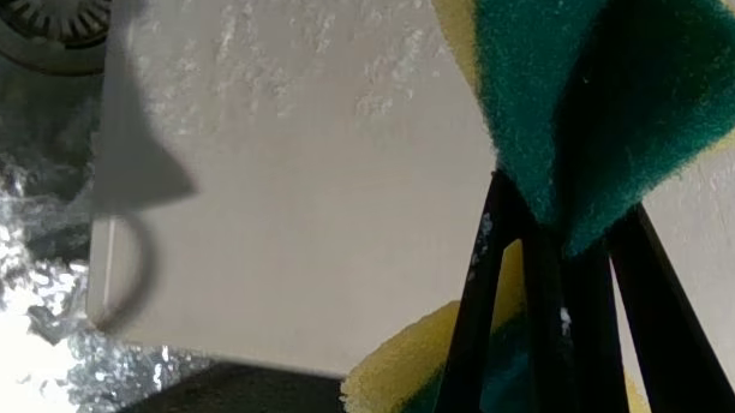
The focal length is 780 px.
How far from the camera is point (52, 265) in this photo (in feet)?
1.607

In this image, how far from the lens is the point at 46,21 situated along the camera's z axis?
1.660 feet

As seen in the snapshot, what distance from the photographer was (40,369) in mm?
480

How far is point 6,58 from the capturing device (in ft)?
1.630

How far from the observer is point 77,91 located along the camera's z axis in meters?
0.509

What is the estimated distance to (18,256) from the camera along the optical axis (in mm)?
482
